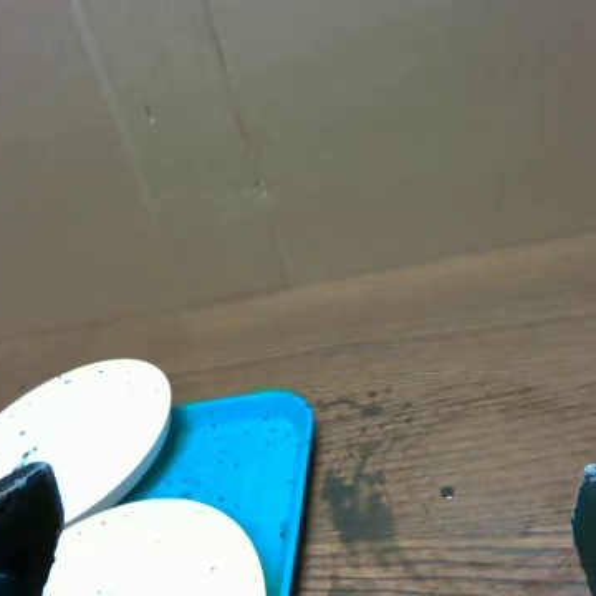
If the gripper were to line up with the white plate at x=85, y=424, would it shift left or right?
Going by the photo, left.
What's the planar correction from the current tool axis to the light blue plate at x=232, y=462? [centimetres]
Go 6.1 cm to the left and 19.8 cm down.
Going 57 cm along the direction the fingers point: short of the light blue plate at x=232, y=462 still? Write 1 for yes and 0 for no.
0
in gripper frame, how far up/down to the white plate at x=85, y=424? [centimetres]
The TCP, moving up or down in gripper coordinates to center on the white plate at x=85, y=424, needs to go 22.2 cm down.
